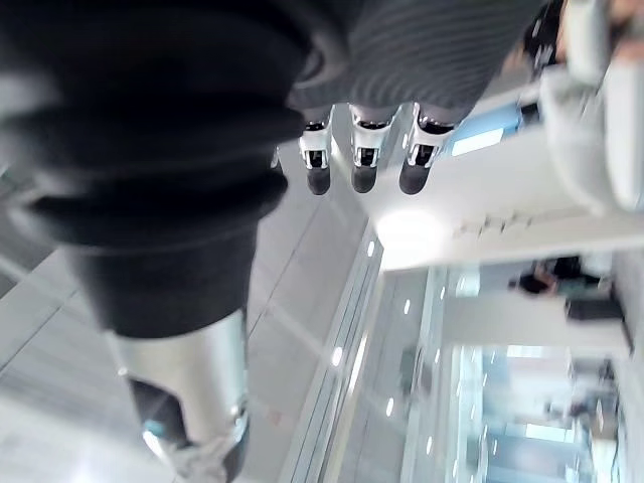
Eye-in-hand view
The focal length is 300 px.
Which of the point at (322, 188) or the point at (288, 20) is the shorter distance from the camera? The point at (288, 20)
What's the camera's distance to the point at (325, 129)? 5.8 in
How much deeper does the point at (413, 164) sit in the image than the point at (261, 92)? 4.6 in
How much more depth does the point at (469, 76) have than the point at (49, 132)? 1.3 in
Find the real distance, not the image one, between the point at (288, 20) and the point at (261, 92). 0.4 in
